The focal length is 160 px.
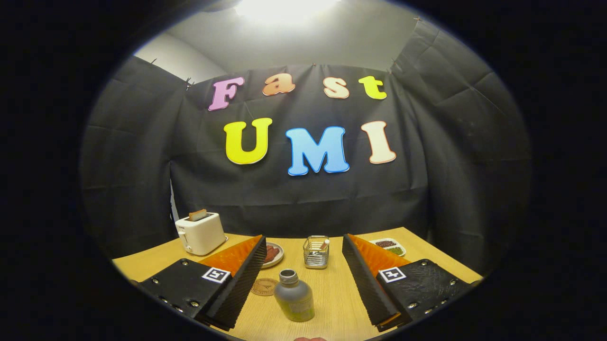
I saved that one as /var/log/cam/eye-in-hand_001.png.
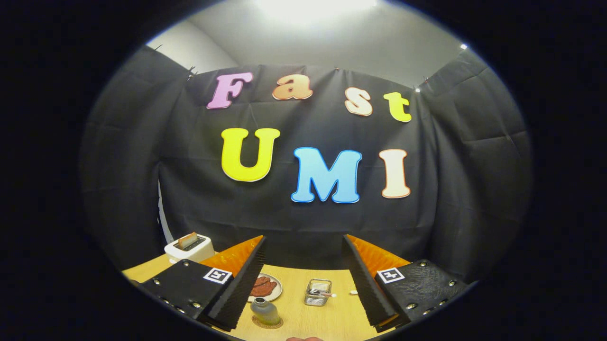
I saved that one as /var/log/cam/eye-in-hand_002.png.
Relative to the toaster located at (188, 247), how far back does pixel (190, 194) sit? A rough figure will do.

31 centimetres

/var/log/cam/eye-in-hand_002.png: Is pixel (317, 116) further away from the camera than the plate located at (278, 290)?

yes

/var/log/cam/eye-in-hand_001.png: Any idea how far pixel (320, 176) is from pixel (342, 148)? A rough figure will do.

21 centimetres

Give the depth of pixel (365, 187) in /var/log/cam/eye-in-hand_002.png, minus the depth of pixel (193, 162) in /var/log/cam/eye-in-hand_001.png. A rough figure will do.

-11 centimetres

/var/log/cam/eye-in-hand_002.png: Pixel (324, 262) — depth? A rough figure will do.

69 centimetres

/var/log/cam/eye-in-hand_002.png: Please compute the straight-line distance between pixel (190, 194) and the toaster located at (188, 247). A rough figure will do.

42 centimetres

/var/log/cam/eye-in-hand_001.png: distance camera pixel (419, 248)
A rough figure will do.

38 centimetres

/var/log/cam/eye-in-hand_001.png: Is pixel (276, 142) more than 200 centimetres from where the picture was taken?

no

